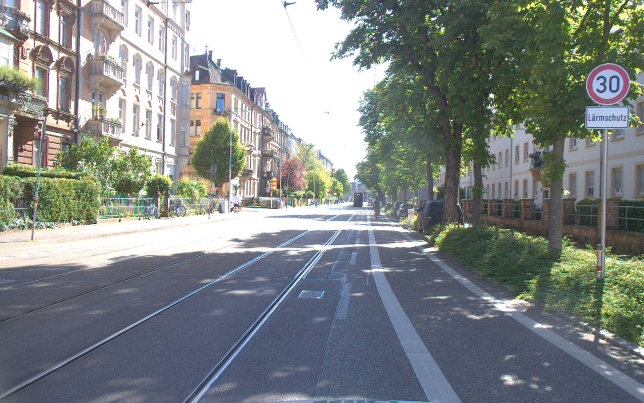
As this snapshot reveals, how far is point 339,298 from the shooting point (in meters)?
8.22

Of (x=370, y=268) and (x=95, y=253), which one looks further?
(x=95, y=253)

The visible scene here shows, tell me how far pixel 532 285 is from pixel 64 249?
11579mm

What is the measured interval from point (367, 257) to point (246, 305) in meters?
6.70

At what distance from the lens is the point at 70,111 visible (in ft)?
109

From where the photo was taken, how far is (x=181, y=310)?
23.4 feet

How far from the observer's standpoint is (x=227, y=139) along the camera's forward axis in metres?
57.5

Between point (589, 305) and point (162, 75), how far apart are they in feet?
154

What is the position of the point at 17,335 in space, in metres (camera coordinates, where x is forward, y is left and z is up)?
(5.76, 3.30, -1.39)

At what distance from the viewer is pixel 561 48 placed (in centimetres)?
934

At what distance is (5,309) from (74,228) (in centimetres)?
1485

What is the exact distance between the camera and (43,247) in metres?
14.7

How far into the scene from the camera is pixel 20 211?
19.6 meters

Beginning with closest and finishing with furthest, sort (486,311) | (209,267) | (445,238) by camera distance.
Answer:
(486,311) → (209,267) → (445,238)

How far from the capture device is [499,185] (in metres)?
56.2

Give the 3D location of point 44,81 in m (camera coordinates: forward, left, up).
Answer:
(30.70, 16.06, 6.30)

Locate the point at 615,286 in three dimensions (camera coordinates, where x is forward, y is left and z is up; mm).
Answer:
(7674, -4082, -1198)

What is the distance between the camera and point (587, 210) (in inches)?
794

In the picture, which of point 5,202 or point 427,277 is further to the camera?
point 5,202

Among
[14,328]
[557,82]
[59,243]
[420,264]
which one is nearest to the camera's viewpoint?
[14,328]

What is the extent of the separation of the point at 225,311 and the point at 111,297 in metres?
1.97

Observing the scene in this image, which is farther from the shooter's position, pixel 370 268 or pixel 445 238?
pixel 445 238

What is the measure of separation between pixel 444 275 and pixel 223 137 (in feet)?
161
